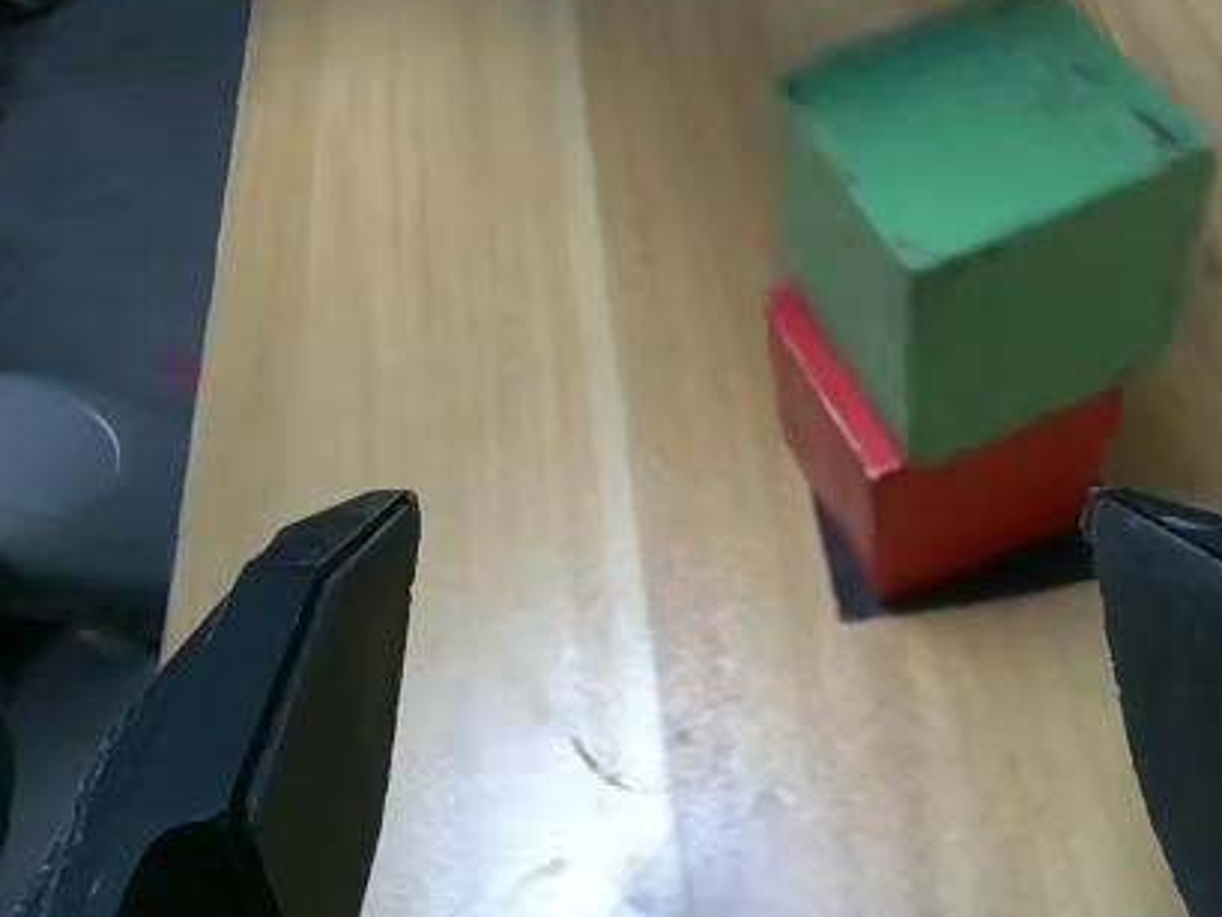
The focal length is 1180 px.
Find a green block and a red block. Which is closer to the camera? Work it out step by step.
Green block: at (993, 180), depth ≈ 13.9 cm
Red block: at (927, 524), depth ≈ 17.8 cm
Comparison: 13.9 < 17.8
Answer: green block
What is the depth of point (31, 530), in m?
0.398
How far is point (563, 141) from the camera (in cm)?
27.2
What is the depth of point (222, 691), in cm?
8.9
